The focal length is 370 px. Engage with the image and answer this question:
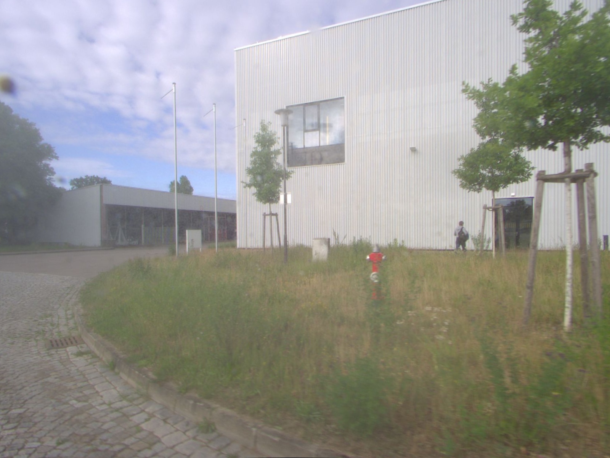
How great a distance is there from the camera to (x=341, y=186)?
25.0 m

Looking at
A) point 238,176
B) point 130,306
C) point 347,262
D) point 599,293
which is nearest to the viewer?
point 599,293

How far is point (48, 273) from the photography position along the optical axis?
526 inches

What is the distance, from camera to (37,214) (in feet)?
121

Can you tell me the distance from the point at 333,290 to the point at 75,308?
5.43m

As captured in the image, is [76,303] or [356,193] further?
[356,193]

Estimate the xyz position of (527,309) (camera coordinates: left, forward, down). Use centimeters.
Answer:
(-361, 622, 127)

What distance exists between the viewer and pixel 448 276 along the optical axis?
32.7ft

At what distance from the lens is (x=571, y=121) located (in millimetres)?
4777

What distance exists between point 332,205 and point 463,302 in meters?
18.9

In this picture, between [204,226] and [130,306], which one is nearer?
[130,306]

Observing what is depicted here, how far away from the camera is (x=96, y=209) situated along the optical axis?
33.9m

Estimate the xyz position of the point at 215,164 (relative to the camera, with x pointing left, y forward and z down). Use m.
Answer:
(4.94, 20.56, -3.44)

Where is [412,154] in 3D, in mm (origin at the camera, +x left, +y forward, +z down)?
(-6567, 23365, -4388)

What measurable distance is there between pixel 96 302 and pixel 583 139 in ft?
29.5

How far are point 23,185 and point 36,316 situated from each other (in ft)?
89.5

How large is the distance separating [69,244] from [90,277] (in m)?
21.7

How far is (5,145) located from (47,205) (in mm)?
9930

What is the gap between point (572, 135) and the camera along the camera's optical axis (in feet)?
16.4

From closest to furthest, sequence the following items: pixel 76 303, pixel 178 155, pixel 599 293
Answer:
pixel 599 293 < pixel 76 303 < pixel 178 155

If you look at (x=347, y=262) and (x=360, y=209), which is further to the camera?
(x=360, y=209)

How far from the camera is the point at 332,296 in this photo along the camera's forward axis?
301 inches

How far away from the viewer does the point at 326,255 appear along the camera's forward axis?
44.0ft
